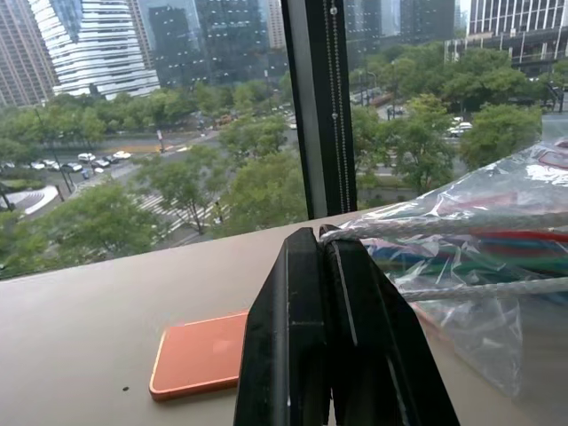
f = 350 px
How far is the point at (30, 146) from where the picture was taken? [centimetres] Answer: 96.1 centimeters
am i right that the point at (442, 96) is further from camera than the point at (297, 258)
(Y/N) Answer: Y
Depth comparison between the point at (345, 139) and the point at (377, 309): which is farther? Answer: The point at (345, 139)
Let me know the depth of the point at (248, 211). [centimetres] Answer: 110.4 centimeters
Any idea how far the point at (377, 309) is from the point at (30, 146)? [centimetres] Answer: 117.1 centimeters
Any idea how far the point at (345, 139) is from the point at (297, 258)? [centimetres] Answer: 89.8 centimeters
